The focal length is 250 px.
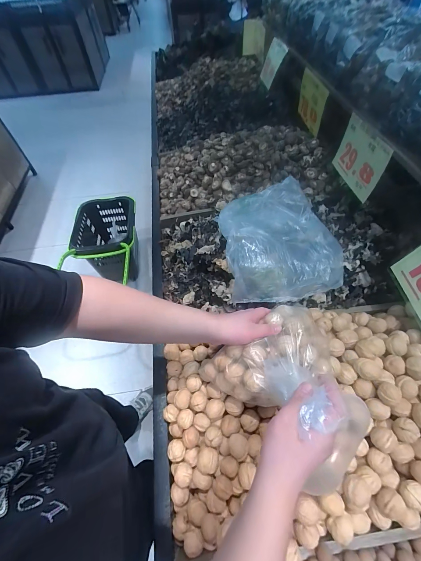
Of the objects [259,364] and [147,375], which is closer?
[259,364]

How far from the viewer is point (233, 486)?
0.435m

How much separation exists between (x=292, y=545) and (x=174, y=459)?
221 millimetres

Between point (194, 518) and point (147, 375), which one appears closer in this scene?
point (194, 518)

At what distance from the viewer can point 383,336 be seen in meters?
0.509

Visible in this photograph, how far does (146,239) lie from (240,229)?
1710 millimetres

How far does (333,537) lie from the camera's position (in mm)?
373

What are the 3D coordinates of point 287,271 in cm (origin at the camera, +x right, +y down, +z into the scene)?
(16.3, -1.9, 52.6)

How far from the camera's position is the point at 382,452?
40.3 cm

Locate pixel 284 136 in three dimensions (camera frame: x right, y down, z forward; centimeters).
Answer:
(26.6, -51.5, 88.3)

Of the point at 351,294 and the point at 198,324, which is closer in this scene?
the point at 198,324

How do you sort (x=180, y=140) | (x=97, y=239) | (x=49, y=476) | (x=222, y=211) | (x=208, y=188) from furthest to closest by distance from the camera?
(x=97, y=239), (x=180, y=140), (x=208, y=188), (x=222, y=211), (x=49, y=476)

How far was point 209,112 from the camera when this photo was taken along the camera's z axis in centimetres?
109.8

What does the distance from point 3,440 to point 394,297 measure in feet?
2.547

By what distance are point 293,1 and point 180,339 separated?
4.992 feet

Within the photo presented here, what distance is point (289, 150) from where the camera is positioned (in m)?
0.842

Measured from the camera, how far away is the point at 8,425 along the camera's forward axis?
0.213 m

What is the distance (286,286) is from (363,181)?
42.5cm

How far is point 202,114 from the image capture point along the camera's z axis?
3.630 feet

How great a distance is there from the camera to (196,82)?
1.344 m

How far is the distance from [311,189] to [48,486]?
3.093 ft

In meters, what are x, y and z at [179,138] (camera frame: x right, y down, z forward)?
(-0.137, -0.629, 1.091)

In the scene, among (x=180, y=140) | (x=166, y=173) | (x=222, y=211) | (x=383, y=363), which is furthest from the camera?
(x=180, y=140)
